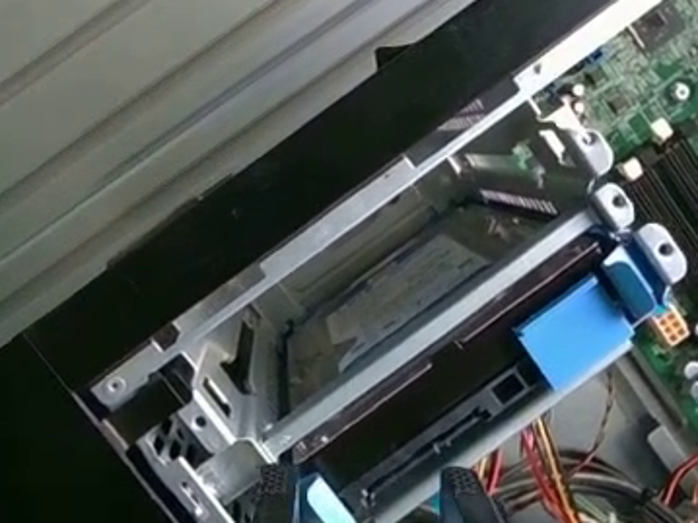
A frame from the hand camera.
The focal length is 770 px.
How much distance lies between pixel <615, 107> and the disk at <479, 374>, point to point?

0.184m.

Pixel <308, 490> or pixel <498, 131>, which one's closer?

Pixel <308, 490>.

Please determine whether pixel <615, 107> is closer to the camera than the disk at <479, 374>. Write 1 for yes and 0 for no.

0

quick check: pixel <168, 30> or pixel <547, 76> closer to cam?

Pixel <547, 76>.

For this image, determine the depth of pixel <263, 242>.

0.180m.

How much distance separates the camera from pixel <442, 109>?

0.178m.

